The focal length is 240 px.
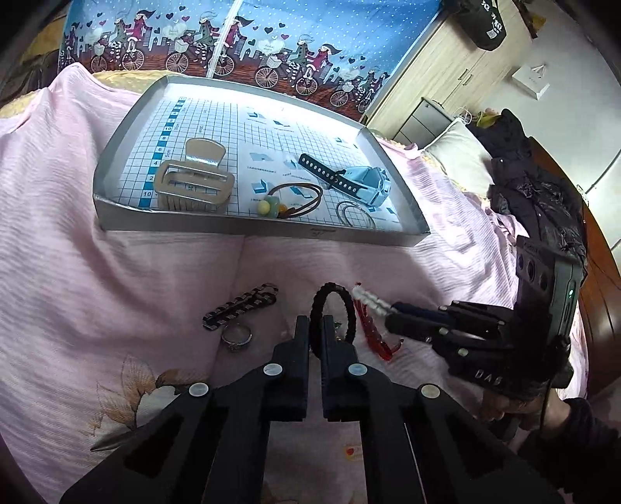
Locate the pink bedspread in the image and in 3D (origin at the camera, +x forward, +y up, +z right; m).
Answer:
(116, 279), at (0.112, -0.011, -0.123)

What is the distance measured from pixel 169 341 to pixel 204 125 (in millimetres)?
234

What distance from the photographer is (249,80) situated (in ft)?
2.32

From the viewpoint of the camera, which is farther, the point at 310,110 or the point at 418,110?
the point at 418,110

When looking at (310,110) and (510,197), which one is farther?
(510,197)

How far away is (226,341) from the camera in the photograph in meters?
0.14

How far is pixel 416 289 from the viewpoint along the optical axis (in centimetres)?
24.5

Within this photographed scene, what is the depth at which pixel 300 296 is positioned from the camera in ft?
0.59

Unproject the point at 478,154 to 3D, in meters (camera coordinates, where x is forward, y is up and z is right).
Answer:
(0.722, 0.436, 0.676)

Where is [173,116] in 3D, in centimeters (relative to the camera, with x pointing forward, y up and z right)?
(20.7, 17.1, -16.3)

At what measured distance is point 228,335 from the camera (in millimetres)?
141

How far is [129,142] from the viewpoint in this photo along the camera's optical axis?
156 millimetres

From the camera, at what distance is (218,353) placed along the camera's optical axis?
0.13m

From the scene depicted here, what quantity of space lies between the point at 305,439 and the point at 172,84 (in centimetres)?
40.0

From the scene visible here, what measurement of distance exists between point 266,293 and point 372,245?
0.14 m

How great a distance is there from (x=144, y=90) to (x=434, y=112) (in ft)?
4.13

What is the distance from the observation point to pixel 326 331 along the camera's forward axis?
104mm

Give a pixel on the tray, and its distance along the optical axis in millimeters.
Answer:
(264, 229), 181 millimeters

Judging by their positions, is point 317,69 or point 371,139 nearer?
point 371,139
